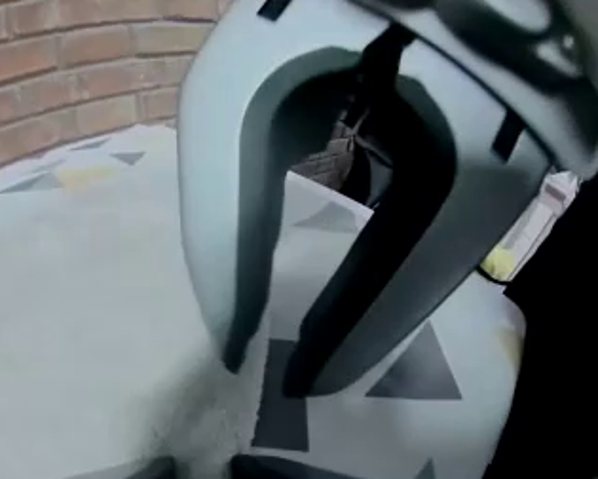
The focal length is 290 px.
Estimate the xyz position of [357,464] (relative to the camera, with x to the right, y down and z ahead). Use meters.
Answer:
(0.032, 0.092, 0.101)

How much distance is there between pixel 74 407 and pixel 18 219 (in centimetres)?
23.1

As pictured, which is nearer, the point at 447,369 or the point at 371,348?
the point at 371,348

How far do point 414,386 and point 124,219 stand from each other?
24.6cm

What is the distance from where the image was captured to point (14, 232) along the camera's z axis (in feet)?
0.593

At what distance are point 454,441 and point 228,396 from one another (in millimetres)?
115

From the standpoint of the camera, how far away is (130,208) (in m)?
0.236

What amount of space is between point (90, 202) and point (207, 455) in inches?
10.37

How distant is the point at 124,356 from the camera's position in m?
0.115

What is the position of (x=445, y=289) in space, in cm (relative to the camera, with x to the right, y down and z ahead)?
(4.8, 1.4, 9.4)

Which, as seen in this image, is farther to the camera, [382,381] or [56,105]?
[56,105]

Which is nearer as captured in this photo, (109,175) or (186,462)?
(186,462)

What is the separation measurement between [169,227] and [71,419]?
164mm

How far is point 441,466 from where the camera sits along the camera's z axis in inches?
4.23

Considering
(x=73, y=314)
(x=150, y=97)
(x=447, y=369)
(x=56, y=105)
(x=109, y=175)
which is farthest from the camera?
(x=150, y=97)

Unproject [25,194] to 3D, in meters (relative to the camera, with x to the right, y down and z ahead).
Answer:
(-0.301, -0.074, 0.240)

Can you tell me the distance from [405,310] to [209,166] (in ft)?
0.253

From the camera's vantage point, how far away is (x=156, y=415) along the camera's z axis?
95 mm

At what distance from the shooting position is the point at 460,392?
145mm

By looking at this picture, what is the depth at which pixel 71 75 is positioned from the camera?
34.5cm

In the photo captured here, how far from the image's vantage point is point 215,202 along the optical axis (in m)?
0.090

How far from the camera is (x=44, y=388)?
0.086 metres

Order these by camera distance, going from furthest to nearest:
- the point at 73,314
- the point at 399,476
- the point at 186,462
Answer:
the point at 73,314
the point at 399,476
the point at 186,462
